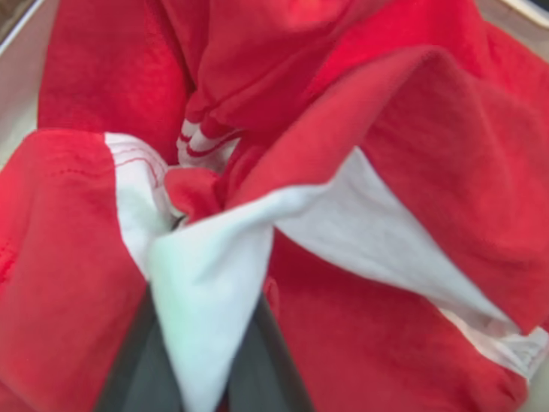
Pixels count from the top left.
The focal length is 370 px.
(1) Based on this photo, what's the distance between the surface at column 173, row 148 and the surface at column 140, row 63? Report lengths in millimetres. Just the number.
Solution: 29
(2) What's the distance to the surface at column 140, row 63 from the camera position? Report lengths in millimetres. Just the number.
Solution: 106
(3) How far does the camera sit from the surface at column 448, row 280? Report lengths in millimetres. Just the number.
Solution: 124
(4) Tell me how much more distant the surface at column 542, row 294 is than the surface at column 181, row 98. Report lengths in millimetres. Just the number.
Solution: 22
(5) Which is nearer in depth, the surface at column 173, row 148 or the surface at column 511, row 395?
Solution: surface at column 173, row 148
